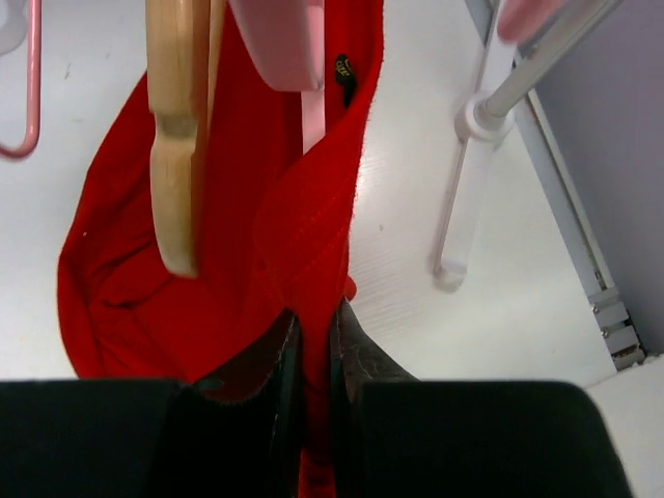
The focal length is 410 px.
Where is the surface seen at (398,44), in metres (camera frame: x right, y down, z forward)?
(0.075, -0.240, 0.470)

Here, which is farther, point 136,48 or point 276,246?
point 136,48

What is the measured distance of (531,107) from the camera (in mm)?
493

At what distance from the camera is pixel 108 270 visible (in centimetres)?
39.0

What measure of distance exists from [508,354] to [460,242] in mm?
135

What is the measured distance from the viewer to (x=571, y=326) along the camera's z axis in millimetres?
454

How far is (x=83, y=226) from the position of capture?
0.371 m

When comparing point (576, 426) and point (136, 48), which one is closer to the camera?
point (576, 426)

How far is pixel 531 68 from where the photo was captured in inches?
13.06

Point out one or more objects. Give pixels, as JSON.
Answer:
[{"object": "hanger", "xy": [278, 42]}]

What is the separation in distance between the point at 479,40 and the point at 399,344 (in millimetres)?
367

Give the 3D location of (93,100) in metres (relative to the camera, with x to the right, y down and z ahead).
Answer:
(-0.253, -0.160, 0.427)

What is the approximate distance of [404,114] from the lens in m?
0.461

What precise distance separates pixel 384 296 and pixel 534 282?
0.172 metres

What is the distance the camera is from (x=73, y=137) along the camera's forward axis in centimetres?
42.1

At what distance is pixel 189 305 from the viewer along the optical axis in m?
0.393

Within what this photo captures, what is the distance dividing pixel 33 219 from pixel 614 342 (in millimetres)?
641

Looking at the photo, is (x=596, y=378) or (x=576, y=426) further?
(x=596, y=378)
